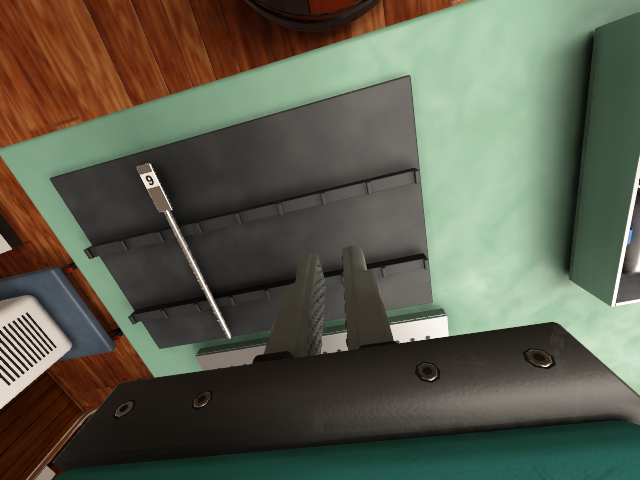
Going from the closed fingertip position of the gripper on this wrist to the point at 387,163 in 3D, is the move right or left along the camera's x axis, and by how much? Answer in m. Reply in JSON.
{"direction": "right", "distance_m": 0.045}

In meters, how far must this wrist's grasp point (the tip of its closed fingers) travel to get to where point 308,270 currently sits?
0.024

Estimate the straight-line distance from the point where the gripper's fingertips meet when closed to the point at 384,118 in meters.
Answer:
0.117

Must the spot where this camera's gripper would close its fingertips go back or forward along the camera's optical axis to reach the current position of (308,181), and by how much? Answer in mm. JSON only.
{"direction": "forward", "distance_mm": 60}

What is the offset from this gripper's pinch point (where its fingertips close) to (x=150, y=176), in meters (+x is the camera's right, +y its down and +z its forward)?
(-0.137, -0.063, 0.047)

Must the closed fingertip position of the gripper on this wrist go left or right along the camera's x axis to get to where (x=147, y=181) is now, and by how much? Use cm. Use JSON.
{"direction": "left", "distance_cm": 14.0}

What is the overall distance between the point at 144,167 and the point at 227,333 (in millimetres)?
165

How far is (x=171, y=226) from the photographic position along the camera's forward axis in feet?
0.705

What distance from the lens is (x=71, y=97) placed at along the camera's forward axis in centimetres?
94.7

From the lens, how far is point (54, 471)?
148.5 centimetres

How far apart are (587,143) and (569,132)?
14 mm

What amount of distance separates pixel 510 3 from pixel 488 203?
5.17 inches

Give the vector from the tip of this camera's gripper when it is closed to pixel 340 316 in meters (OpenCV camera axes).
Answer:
(0.013, 0.063, 0.113)

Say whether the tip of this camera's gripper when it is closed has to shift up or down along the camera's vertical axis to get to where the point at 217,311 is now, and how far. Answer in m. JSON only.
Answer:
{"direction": "down", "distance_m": 0.054}

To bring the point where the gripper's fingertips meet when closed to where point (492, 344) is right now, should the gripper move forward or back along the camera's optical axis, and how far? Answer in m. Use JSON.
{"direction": "back", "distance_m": 0.097}

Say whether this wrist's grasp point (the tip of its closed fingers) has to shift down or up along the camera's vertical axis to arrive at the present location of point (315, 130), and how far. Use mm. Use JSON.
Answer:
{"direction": "up", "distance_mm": 97}

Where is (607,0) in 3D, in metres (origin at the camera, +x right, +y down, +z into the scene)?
(0.179, -0.149, 0.163)

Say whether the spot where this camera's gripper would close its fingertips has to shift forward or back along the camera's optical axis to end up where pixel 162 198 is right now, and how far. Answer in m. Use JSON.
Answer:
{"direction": "forward", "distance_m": 0.054}

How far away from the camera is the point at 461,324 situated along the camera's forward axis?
267mm

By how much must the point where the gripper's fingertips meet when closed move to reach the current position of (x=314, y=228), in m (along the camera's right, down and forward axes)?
(-0.013, -0.025, 0.076)
